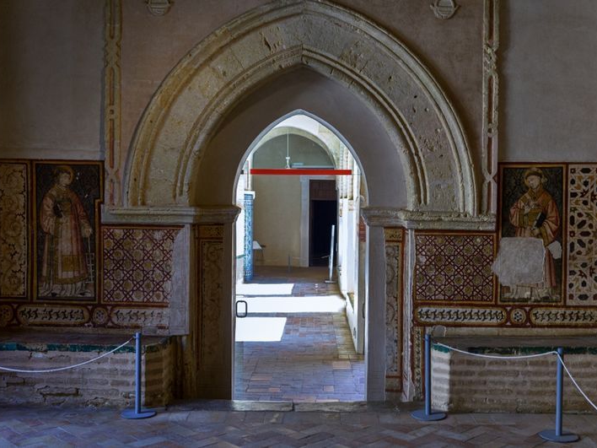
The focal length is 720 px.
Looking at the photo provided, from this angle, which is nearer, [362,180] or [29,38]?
[29,38]

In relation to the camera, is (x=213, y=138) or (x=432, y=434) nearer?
(x=432, y=434)

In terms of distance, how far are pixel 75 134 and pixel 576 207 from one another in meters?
4.68

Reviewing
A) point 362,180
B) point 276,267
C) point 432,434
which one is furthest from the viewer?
point 276,267

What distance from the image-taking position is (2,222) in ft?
22.0

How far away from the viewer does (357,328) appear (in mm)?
9976

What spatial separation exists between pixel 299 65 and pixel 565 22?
245cm

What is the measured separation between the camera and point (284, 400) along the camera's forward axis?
7.65 m

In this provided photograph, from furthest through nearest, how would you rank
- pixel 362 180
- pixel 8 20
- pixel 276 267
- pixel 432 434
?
pixel 276 267
pixel 362 180
pixel 8 20
pixel 432 434

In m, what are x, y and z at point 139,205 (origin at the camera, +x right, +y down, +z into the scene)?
(-1.47, -0.17, 6.62)

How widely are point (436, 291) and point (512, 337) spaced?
800mm

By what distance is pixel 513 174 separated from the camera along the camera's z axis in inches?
260

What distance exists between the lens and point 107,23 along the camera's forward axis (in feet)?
21.6

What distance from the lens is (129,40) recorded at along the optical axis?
6.61 meters

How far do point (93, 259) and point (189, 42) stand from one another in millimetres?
2209

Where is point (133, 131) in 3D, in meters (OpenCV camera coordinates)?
(-1.53, -0.86, 6.63)

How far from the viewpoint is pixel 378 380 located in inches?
279

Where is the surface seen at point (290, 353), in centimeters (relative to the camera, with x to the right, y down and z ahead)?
(-11, 180, 991)

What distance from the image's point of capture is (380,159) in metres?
7.08

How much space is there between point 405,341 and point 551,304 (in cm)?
139

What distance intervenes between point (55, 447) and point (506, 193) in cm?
439

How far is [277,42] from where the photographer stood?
21.6ft

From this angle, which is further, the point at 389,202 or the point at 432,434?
the point at 389,202
